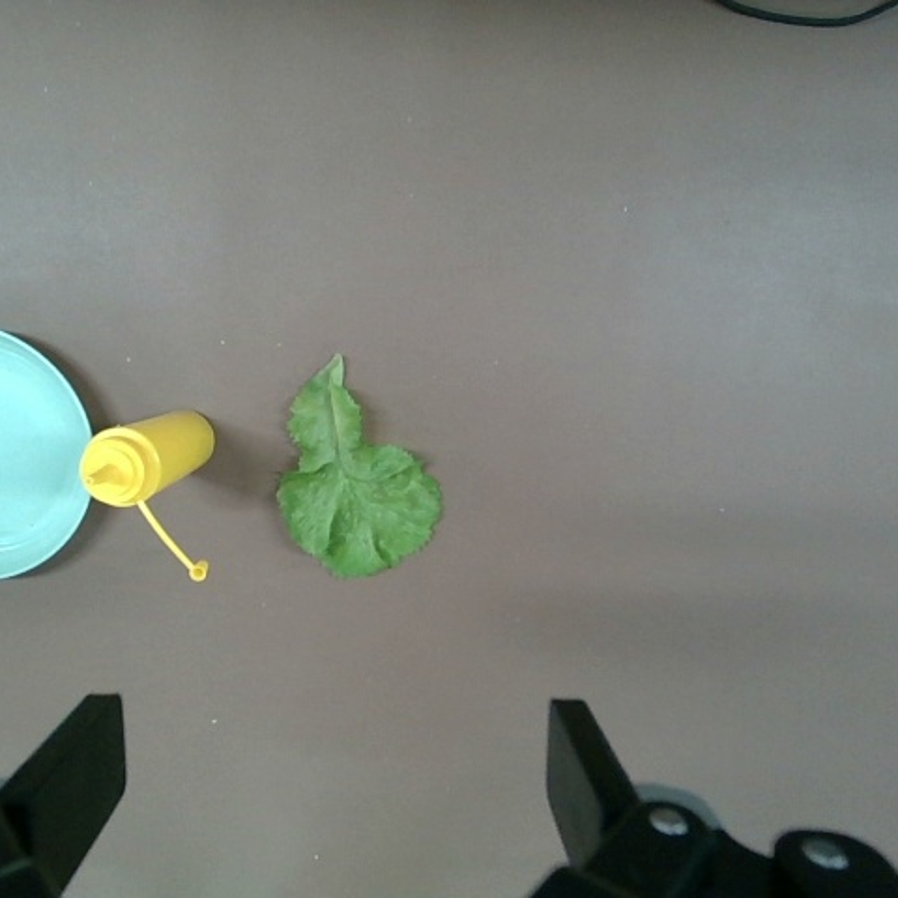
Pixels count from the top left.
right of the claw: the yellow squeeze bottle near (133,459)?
no

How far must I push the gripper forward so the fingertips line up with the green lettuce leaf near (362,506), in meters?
0.397 meters

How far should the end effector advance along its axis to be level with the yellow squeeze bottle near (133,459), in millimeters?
257 millimeters

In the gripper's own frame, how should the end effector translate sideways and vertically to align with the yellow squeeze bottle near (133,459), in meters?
left by 0.134 meters, up by 0.026 meters

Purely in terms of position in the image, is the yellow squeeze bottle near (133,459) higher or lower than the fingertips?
higher

